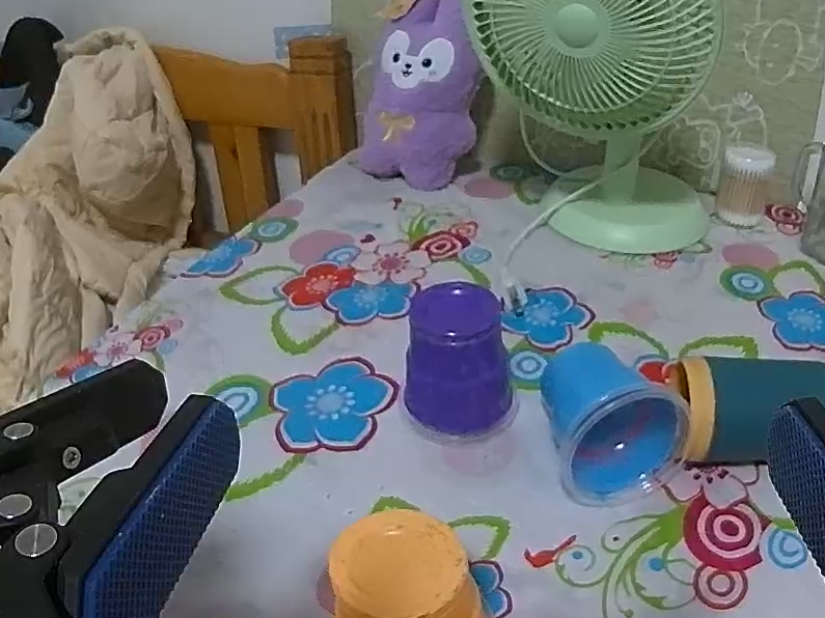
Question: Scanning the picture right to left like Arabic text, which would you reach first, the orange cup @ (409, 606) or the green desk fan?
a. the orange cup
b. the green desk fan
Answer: b

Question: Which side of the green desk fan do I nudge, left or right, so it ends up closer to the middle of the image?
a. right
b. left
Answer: a

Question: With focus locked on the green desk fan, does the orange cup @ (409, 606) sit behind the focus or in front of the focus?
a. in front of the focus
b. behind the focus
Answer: a

